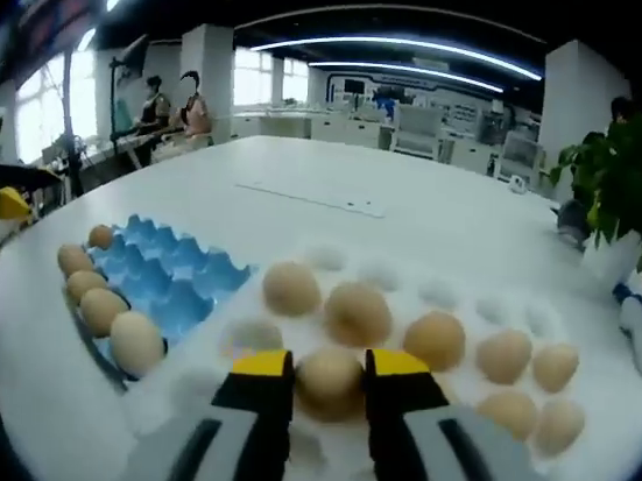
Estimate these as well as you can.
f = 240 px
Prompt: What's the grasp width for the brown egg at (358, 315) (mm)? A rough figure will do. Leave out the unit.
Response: 41

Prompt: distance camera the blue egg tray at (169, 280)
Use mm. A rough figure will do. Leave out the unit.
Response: 175

